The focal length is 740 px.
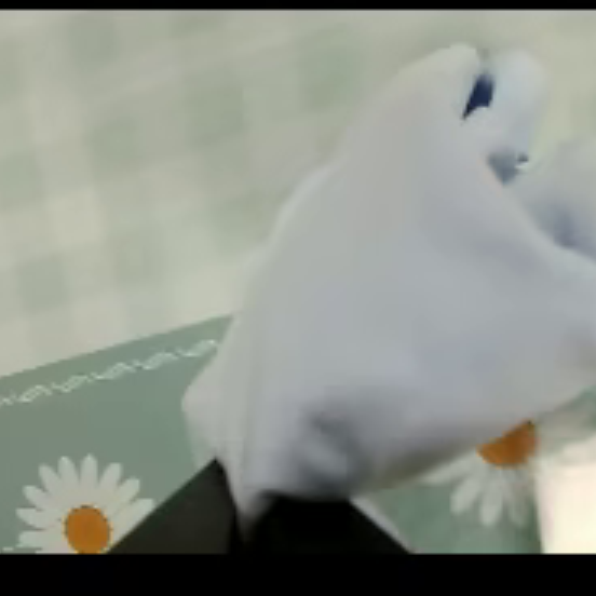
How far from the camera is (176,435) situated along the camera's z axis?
0.556 m

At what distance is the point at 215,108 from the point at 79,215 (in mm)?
133

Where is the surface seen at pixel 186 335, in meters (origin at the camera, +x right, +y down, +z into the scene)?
(-0.084, 0.028, 0.554)

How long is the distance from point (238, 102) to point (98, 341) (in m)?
0.211

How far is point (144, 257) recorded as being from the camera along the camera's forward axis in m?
0.558

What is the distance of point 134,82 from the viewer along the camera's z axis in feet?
1.783

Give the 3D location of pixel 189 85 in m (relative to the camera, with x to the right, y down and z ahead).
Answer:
(-0.079, -0.153, 0.538)

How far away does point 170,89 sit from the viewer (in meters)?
0.540

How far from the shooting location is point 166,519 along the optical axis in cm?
14.3

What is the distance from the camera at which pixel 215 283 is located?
0.549m

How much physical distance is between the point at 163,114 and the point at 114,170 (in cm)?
5.5

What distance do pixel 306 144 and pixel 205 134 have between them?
7.4cm

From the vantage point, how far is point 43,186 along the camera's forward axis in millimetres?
563

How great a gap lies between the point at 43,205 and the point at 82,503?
236 millimetres

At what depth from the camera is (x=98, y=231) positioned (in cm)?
56.2

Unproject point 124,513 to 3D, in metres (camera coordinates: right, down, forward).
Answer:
(-0.135, 0.169, 0.568)

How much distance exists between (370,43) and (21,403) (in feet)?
1.239

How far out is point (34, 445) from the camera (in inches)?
22.71
